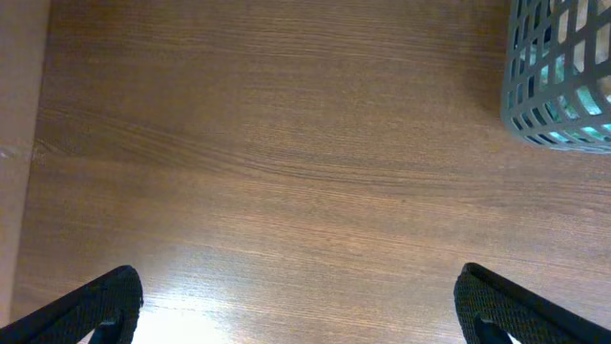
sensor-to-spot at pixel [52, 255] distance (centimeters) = 46
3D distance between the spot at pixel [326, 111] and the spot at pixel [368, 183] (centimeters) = 11
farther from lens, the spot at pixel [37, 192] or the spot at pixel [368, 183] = spot at pixel [37, 192]
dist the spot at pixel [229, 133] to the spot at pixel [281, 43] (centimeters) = 14
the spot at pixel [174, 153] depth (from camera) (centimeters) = 44
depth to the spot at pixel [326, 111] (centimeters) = 41
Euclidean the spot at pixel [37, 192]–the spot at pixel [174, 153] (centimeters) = 23
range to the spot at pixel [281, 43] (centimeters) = 43
